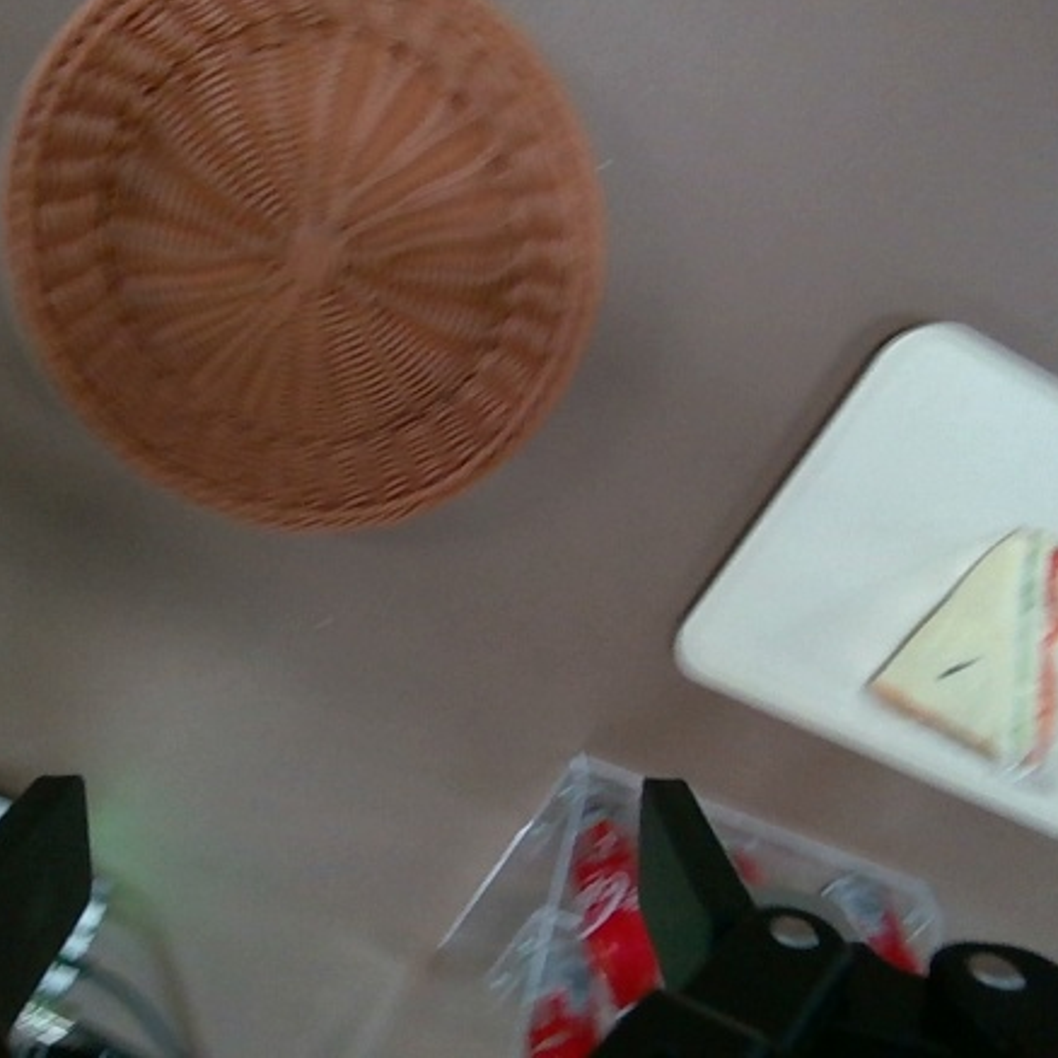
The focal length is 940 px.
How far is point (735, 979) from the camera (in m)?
0.10
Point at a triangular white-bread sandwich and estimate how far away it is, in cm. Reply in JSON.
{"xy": [979, 670], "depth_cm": 62.3}
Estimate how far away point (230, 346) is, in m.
0.52
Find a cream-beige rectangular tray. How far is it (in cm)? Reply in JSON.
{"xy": [957, 443], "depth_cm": 55.3}
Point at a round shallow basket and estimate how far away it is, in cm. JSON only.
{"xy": [303, 201], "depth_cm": 49.0}
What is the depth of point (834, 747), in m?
0.66
